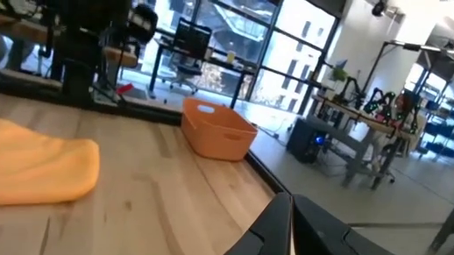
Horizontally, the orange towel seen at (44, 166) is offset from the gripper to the left.
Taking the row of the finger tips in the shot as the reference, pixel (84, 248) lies below it.
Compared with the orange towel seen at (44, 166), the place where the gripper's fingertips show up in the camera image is lower.
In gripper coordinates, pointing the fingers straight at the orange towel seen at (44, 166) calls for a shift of 0.31 m to the left and 0.09 m down.
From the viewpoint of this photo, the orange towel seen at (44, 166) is 0.38 m away.
